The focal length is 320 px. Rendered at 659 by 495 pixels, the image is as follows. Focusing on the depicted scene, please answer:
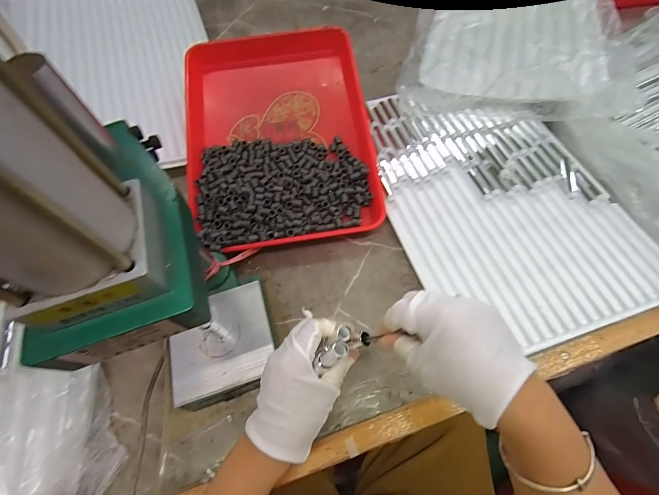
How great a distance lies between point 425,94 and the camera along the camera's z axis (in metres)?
0.597

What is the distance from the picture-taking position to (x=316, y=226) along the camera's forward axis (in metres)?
0.501

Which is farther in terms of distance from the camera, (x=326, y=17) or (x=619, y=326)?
(x=326, y=17)

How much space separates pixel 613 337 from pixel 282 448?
1.347ft

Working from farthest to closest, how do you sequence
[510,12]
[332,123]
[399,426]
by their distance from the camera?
[510,12], [332,123], [399,426]

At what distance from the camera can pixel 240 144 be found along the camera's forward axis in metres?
0.546

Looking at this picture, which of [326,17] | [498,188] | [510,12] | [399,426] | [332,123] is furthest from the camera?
[326,17]

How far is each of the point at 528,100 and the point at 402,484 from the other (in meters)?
0.646

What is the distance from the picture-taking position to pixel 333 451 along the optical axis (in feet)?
1.152

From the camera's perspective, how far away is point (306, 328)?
30.3 cm

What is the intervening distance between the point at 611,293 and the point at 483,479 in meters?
0.299

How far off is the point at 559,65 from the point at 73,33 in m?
0.933

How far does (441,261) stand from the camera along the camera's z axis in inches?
17.93

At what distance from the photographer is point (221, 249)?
461 mm

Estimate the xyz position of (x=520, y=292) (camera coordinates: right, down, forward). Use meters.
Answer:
(0.256, 0.061, 0.428)

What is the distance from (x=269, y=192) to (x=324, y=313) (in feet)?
0.689

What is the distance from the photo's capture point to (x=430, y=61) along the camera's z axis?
63.0 centimetres

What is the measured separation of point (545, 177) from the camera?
0.505 meters

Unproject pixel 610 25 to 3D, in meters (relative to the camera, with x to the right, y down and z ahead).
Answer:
(0.519, -0.409, 0.590)

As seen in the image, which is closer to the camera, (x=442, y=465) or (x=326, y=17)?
(x=442, y=465)

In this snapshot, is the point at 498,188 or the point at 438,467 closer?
the point at 438,467

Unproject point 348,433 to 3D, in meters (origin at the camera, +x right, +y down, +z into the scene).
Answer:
(0.022, 0.209, 0.358)

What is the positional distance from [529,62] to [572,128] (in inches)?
6.85
